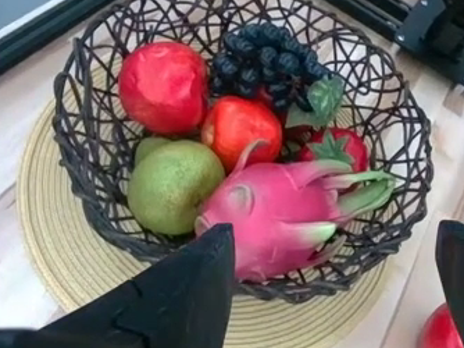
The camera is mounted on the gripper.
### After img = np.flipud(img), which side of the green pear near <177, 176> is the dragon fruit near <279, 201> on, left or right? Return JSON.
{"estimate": "right"}

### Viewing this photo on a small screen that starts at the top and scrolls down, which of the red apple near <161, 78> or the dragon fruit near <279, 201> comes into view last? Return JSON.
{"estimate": "the dragon fruit"}

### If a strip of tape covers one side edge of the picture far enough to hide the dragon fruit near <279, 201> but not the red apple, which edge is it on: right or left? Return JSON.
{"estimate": "right"}

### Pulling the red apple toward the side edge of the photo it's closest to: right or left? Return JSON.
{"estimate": "left"}

